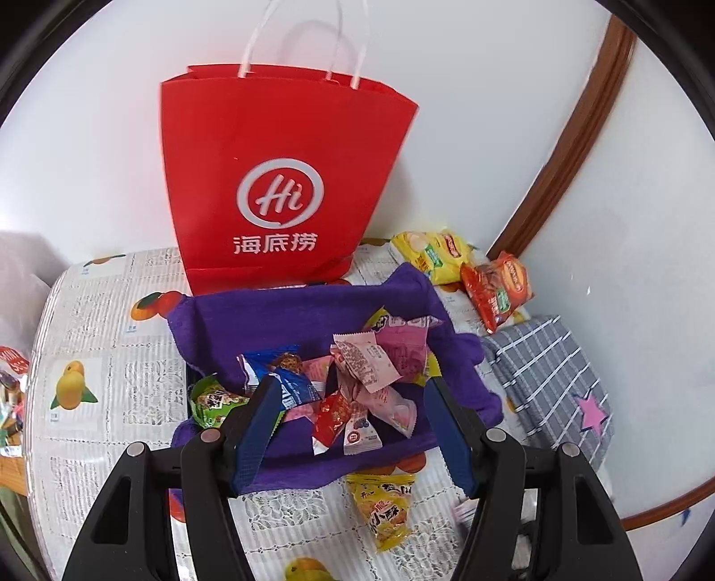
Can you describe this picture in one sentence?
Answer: A gripper reaches over a table where small snack packets sit in and around a cloth-lined container, with a large shopping bag standing behind it.
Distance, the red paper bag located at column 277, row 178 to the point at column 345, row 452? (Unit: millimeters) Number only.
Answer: 272
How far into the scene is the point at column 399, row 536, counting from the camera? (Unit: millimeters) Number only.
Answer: 170
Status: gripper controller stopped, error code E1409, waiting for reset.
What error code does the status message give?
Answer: E1409
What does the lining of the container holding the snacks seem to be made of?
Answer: Soft fabric
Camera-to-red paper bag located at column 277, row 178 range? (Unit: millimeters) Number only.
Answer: 223
